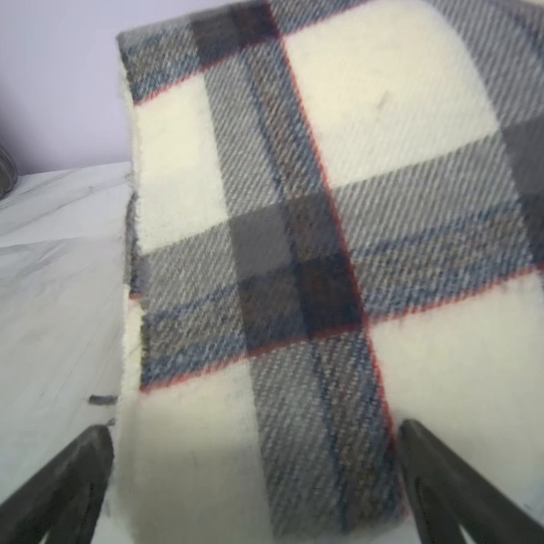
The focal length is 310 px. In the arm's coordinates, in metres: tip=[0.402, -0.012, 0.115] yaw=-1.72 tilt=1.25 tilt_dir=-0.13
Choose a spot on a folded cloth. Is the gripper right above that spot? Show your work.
Folded cloth: at (361, 235)
Where the gripper would land: (252, 452)
Offset right in the picture ≈ 0.042 m
Offset up in the picture ≈ 0.055 m
Picture right, in the arm's axes = (cos(yaw), sin(yaw)) = (cos(-1.72), sin(-1.72)) = (-0.149, -0.989)
Picture up, in the arm's axes = (-sin(yaw), cos(yaw)) = (0.989, -0.149)
Move = offset right × picture right + offset up × picture up = 0.042 × (-0.149, -0.989) + 0.055 × (0.989, -0.149) = (0.048, -0.050) m
Goal = tip + move = (0.402, -0.012) + (0.048, -0.050) = (0.450, -0.062) m
Length of the move = √(0.048² + (-0.050)²) = 0.069 m
Lined up (within 0.02 m)? 0.069 ≥ 0.02, so no
